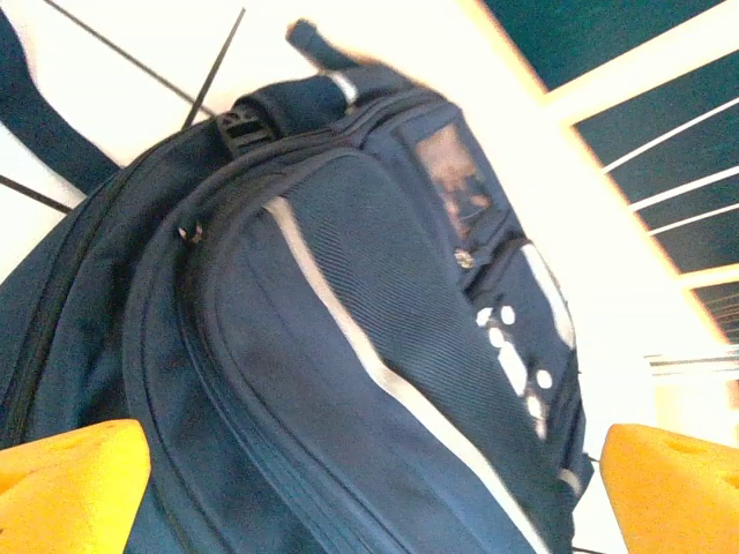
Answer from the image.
1. Moving the strap at (29, 118) the greatest distance sideways to touch a side border, which border, right or left, would it touch?
a) right
b) left
a) right
2. Moving sideways, through which edge could the strap at (29, 118) leave the frame after the shorter trip: left or right?
a) left
b) right
a) left
